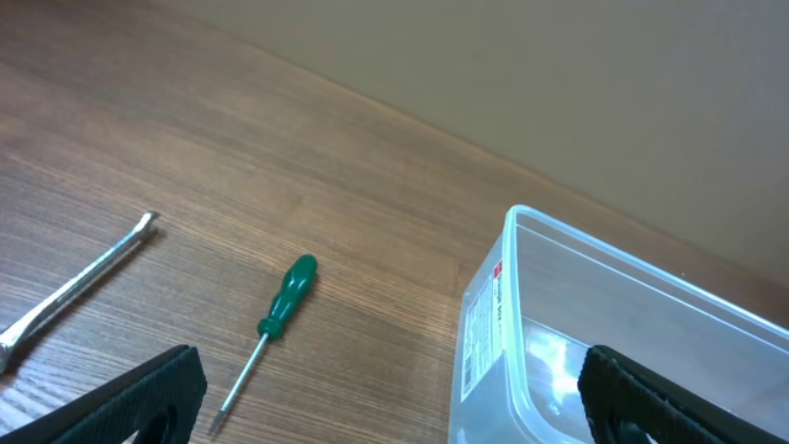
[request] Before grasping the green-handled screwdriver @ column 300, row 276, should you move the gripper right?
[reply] no
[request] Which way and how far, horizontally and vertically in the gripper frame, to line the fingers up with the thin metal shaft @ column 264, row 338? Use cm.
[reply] left by 8 cm and down by 10 cm
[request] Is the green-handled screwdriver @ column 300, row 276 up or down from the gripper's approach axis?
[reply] down
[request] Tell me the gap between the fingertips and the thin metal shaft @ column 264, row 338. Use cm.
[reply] 18 cm
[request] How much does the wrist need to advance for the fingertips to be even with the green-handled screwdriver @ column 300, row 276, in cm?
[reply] 17 cm
